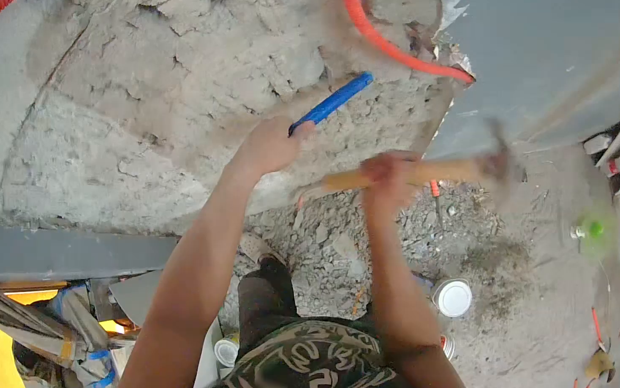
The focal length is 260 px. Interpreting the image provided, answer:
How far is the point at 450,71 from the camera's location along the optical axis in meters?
0.452

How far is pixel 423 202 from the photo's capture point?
128.0 centimetres

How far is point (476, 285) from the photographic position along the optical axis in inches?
46.07

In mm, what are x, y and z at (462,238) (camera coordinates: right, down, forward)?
(825, 223, 1212)

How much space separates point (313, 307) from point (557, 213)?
1.742 metres

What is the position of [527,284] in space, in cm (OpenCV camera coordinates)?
(132.0, 50.0, 108.7)

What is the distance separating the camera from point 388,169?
36.9cm

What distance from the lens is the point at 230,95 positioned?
462mm

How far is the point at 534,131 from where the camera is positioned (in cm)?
107.3

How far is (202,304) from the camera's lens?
28.6 cm

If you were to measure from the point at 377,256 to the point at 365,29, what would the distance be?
0.341 metres

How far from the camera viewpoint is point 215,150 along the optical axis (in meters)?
0.667

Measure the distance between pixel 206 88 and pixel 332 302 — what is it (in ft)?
4.071

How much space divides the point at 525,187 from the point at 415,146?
0.946 m

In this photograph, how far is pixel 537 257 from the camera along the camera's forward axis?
1103 mm

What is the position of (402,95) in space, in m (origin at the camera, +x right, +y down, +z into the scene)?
(0.231, -0.256, 0.598)
